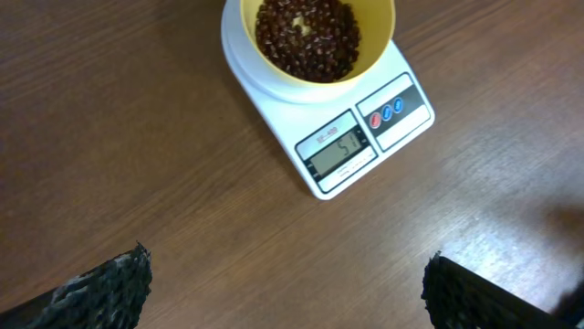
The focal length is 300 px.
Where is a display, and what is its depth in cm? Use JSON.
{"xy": [345, 145], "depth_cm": 28.6}
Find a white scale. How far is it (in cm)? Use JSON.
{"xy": [341, 127], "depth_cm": 28.5}
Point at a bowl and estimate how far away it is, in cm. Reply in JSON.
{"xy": [376, 14], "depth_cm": 25.2}
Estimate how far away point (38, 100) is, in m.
0.266
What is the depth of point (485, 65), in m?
0.339
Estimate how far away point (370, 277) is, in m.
0.298
